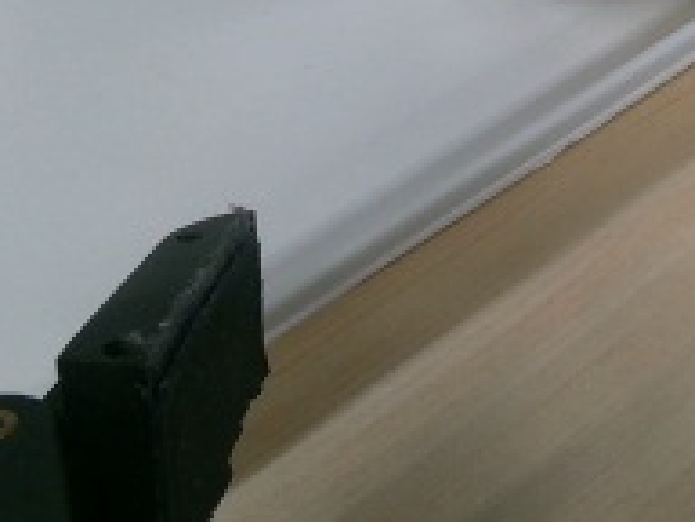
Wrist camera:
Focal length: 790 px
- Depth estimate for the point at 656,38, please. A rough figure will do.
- about 7 in
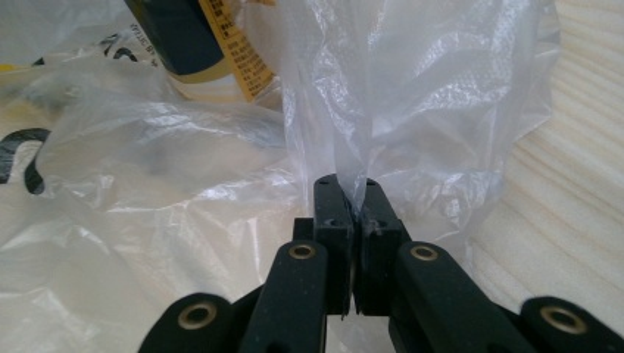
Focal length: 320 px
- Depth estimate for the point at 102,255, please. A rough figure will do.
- about 5 in
